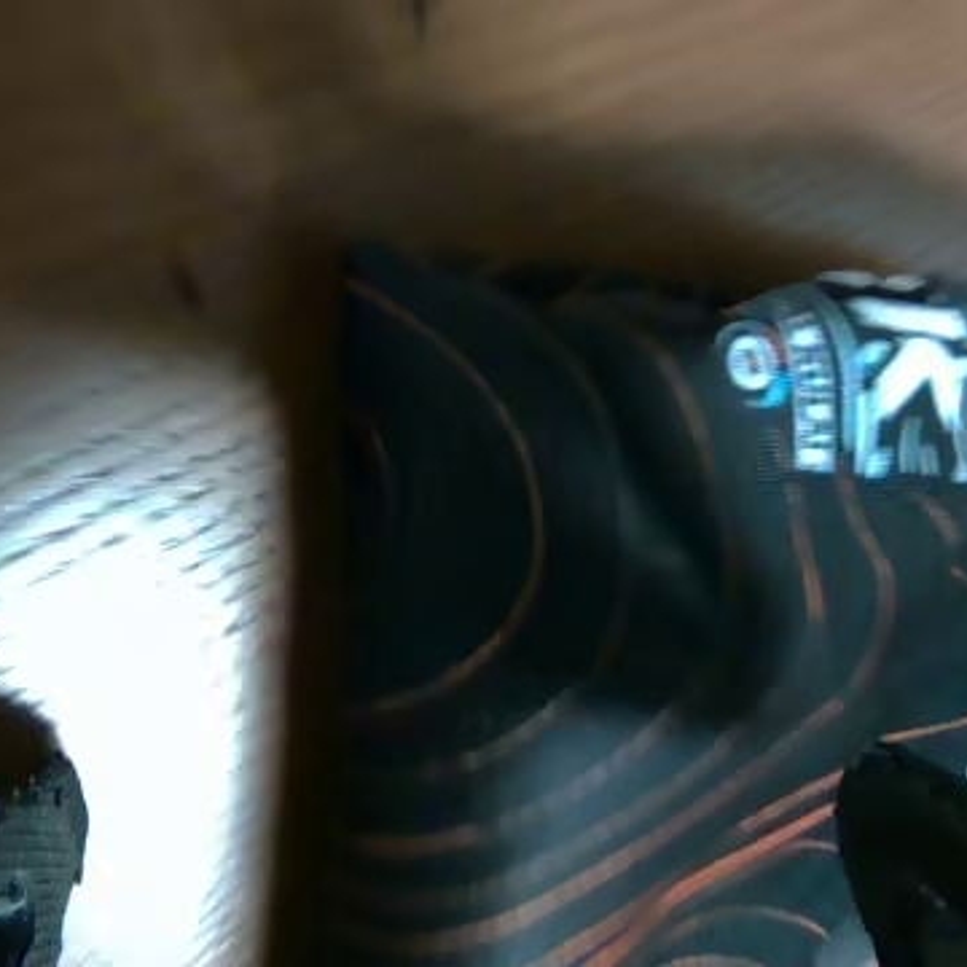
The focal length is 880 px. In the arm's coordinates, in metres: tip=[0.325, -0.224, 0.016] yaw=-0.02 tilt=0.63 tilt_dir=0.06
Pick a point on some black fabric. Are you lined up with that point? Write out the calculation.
Black fabric: pixel (627, 393)
Spot straight below the gripper: (455, 793)
Gap right in the image ≈ 0.021 m
Gap up in the image ≈ 0.041 m
Image right, in the arm's axes = (cos(yaw), sin(yaw)) = (cos(-0.02), sin(-0.02)) = (1.000, -0.020)
Image up, in the arm's axes = (-sin(yaw), cos(yaw)) = (0.020, 1.000)
Move = gap right × image right + gap up × image up = 0.021 × (1.000, -0.020) + 0.041 × (0.020, 1.000) = (0.022, 0.041) m
New position = tip + move = (0.325, -0.224) + (0.022, 0.041) = (0.347, -0.183) m
Distance to move = √(0.022² + 0.041²) = 0.047 m
Lined up (within 0.02 m)? 0.047 ≥ 0.02, so no
